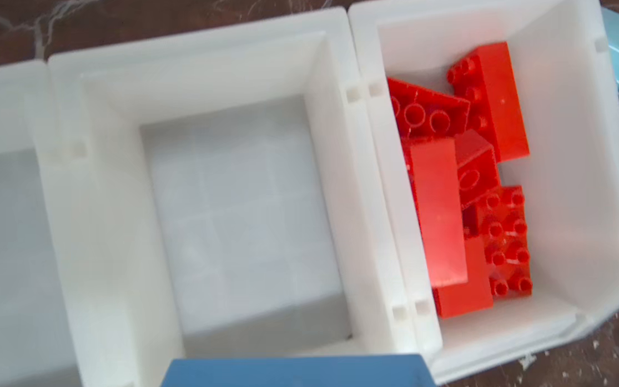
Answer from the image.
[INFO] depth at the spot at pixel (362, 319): 20 centimeters
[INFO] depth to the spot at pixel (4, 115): 15 centimeters
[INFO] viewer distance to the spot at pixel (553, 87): 20 centimeters
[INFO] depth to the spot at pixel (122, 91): 16 centimeters
